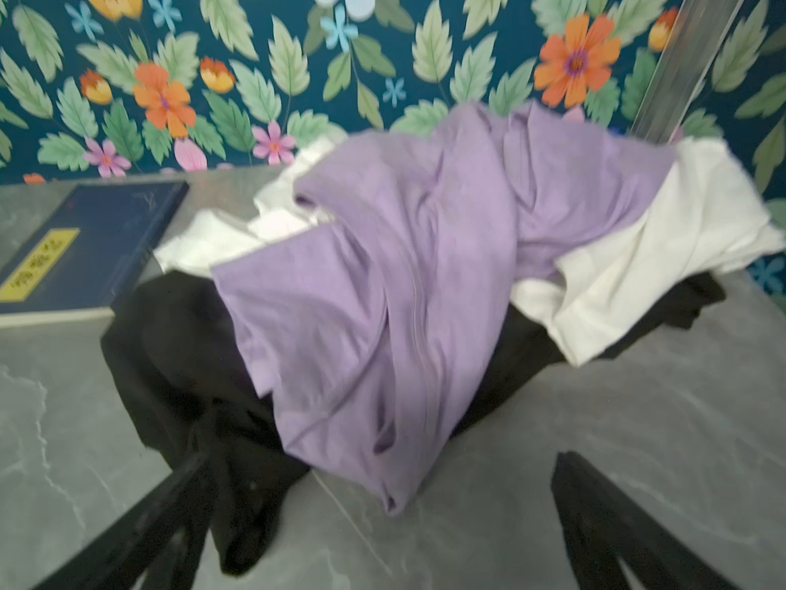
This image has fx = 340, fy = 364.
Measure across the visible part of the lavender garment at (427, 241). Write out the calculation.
Actual size: about 28.6 cm
Edge pixels: (277, 427), (538, 105)
Size in pixels = sqrt((538 - 277)^2 + (427 - 105)^2) = 414 px
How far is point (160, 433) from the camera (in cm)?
19.3
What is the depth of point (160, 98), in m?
0.431
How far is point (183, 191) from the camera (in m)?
0.413
